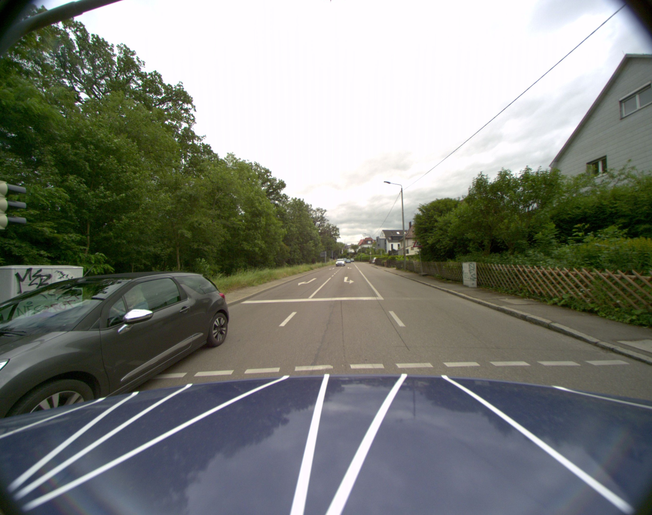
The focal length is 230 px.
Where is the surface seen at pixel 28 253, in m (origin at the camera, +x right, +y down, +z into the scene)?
(-9.39, -0.21, 7.20)

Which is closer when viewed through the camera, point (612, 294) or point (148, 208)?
point (612, 294)

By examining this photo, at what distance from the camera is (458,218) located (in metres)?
11.2

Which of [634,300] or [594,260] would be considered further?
[594,260]

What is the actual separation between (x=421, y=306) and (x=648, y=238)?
24.1 feet

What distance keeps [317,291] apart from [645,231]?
11713 millimetres

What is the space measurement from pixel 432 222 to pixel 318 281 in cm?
892

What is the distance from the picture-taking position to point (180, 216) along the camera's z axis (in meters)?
14.9

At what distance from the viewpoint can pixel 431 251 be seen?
15523mm

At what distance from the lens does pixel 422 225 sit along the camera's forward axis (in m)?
16.2

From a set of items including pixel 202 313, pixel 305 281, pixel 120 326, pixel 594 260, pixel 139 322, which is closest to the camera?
pixel 120 326

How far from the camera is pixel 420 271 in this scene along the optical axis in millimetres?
18338

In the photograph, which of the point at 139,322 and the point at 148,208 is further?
the point at 148,208

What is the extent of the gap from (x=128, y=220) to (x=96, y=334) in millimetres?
9684

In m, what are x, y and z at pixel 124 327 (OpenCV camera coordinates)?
(-2.58, 0.86, 2.91)

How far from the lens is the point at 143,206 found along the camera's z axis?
33.1 feet

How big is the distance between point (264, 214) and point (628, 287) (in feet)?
82.0

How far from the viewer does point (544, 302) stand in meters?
6.72

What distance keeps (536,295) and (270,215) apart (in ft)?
84.8

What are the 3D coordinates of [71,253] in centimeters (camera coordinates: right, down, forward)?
(-903, -24, 809)

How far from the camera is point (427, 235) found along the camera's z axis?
15.3 meters

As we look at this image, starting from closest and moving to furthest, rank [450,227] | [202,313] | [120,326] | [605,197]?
1. [120,326]
2. [202,313]
3. [605,197]
4. [450,227]

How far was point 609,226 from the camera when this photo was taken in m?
8.22
